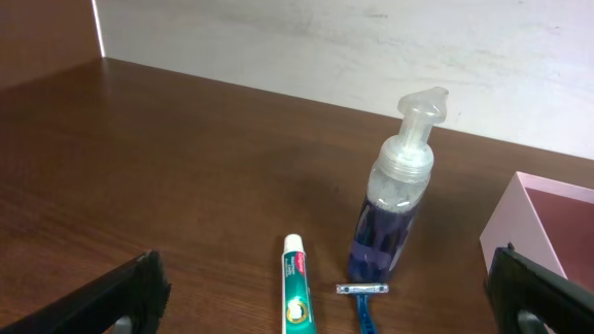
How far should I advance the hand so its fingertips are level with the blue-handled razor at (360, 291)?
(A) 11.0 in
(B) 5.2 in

B

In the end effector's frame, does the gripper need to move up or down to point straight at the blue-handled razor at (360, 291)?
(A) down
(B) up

A

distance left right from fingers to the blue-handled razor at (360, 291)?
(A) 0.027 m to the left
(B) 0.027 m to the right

B

